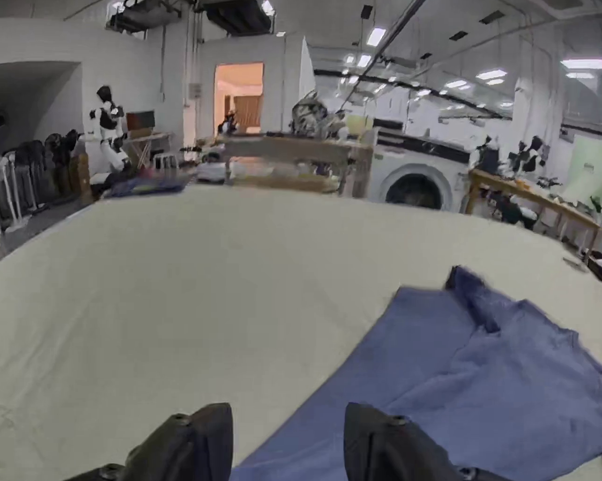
Query: For my depth test, please say which of point [60, 336] and point [362, 218] is the farther object.
Result: Point [362, 218].
Query: For my depth test, please say which of point [414, 191] and point [442, 76] is the farther object.
Result: Point [442, 76].
Query: For my depth test, please say which of point [405, 199] and point [200, 62] is the farther object.
Result: Point [200, 62].
